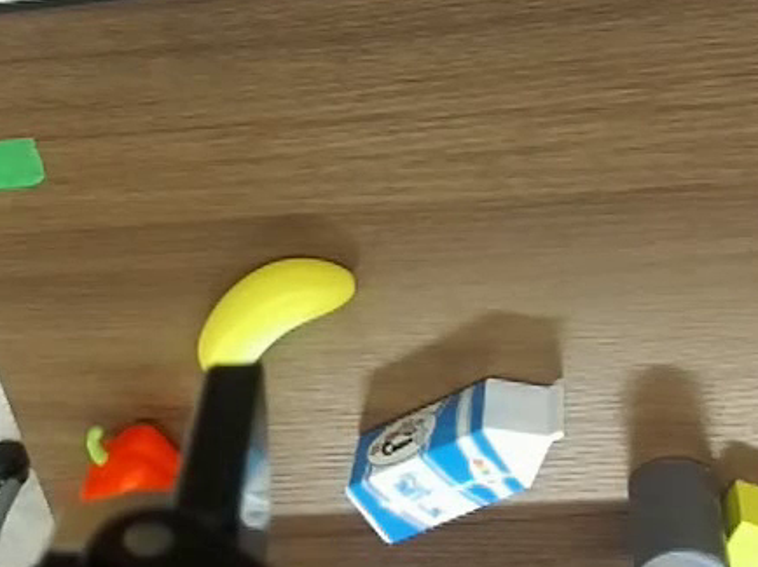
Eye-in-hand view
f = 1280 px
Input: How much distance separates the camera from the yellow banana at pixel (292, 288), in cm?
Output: About 56.5 centimeters
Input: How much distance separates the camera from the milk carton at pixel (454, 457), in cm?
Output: About 57.6 centimeters
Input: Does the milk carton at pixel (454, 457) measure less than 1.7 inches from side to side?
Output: Nope
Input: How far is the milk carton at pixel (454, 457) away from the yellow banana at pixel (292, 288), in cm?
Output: About 10.6 centimeters
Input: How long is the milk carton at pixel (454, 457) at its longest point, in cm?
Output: About 10.8 centimeters
